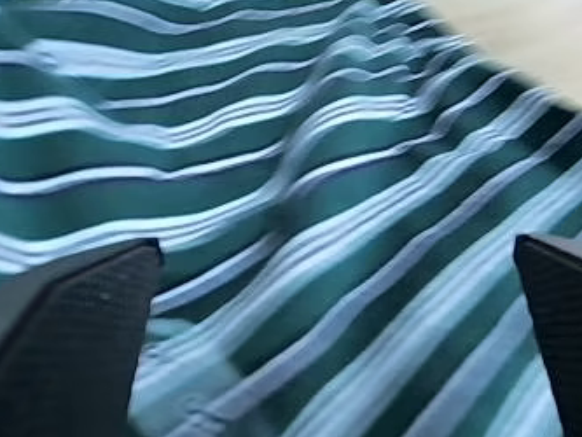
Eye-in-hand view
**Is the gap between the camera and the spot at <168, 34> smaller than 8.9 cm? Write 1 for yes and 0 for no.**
0

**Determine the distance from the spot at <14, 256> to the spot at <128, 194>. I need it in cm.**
approximately 3.3 cm

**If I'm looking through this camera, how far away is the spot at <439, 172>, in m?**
approximately 0.194 m

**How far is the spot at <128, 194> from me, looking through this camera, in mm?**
approximately 152 mm

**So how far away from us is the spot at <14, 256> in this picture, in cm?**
approximately 13.9 cm

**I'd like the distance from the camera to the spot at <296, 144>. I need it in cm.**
approximately 18.1 cm

